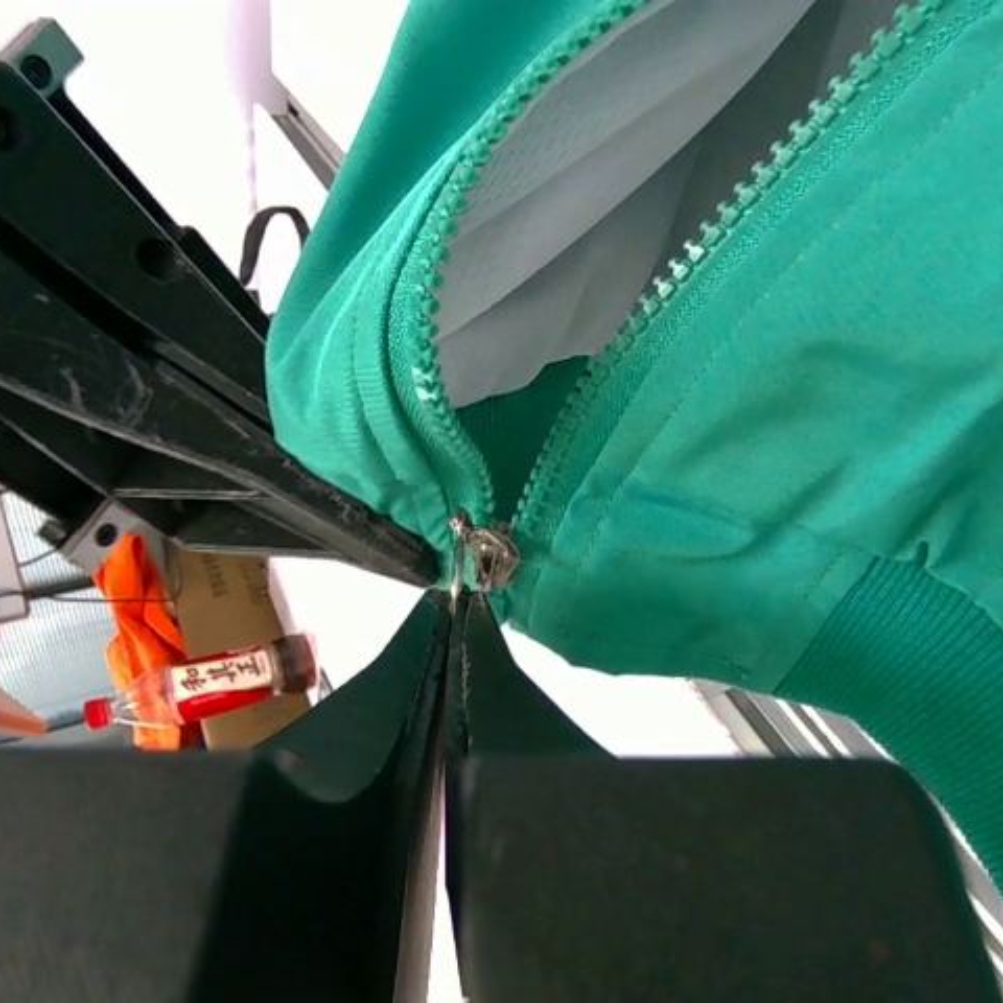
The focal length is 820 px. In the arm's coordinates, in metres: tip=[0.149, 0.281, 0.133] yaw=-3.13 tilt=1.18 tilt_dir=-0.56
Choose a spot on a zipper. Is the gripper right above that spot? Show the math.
Zipper: pixel (483, 485)
Going straight down, the gripper lands at: (583, 578)
Offset right in the image ≈ -0.007 m
Offset up in the image ≈ 0.019 m
Image right, in the arm's axes = (cos(yaw), sin(yaw)) = (cos(-3.13), sin(-3.13)) = (-1.000, -0.012)
Image up, in the arm's axes = (-sin(yaw), cos(yaw)) = (0.012, -1.000)
Move = offset right · image right + offset up · image up = -0.007 · (-1.000, -0.012) + 0.019 · (0.012, -1.000) = (0.007, -0.019) m
New position = tip + move = (0.149, 0.281) + (0.007, -0.019) = (0.156, 0.262) m
Length of the move = √(0.007² + (-0.019)²) = 0.02025 m
Lined up (within 0.02 m)? 0.02025 ≥ 0.02, so no
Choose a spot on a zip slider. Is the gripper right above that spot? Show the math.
Zip slider: pixel (483, 548)
Going straight down, the gripper lands at: (583, 578)
Offset right in the image ≈ -0.006 m
Offset up in the image ≈ 0.007 m
Image right, in the arm's axes = (cos(yaw), sin(yaw)) = (cos(-3.13), sin(-3.13)) = (-1.000, -0.012)
Image up, in the arm's axes = (-sin(yaw), cos(yaw)) = (0.012, -1.000)
Move = offset right · image right + offset up · image up = -0.006 · (-1.000, -0.012) + 0.007 · (0.012, -1.000) = (0.006, -0.007) m
New position = tip + move = (0.149, 0.281) + (0.006, -0.007) = (0.155, 0.274) m
Length of the move = √(0.006² + (-0.007)²) = 0.009 m
Lined up (within 0.02 m)? 0.009 < 0.02, so yes
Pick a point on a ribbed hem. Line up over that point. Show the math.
Ribbed hem: pixel (905, 659)
Going straight down, the gripper lands at: (583, 578)
Offset right in the image ≈ 0.033 m
Offset up in the image ≈ -0.015 m
Image right, in the arm's axes = (cos(yaw), sin(yaw)) = (cos(-3.13), sin(-3.13)) = (-1.000, -0.012)
Image up, in the arm's axes = (-sin(yaw), cos(yaw)) = (0.012, -1.000)
Move = offset right · image right + offset up · image up = 0.033 · (-1.000, -0.012) + (-0.015) · (0.012, -1.000) = (-0.033, 0.015) m
New position = tip + move = (0.149, 0.281) + (-0.033, 0.015) = (0.116, 0.296) m
Length of the move = √((-0.033)² + 0.015²) = 0.036 m
Lined up to begin with (within 0.02 m)? 0.036 ≥ 0.02, so no
